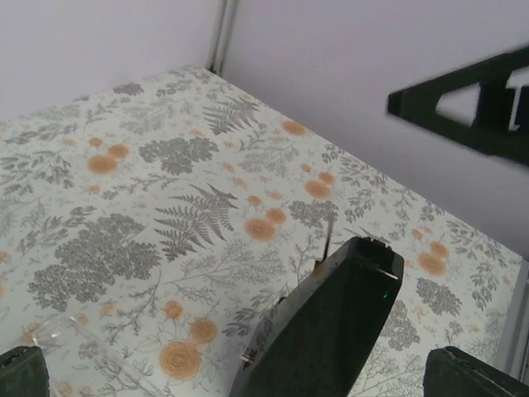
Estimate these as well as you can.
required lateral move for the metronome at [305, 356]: right
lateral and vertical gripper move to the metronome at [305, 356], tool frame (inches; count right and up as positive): (2.1, -5.8)
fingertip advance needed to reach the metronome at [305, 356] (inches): 6.3
